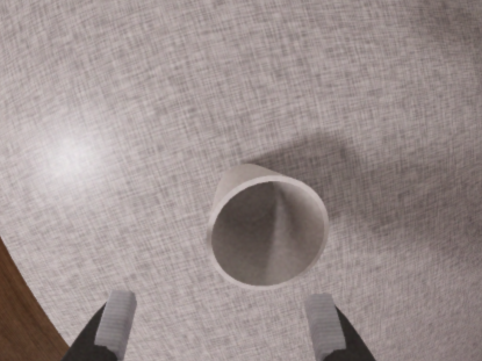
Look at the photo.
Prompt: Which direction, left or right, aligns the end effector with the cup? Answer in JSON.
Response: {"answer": "right"}

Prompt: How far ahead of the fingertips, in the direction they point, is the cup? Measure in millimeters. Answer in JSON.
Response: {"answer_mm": 107}

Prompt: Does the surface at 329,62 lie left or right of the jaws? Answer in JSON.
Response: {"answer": "right"}

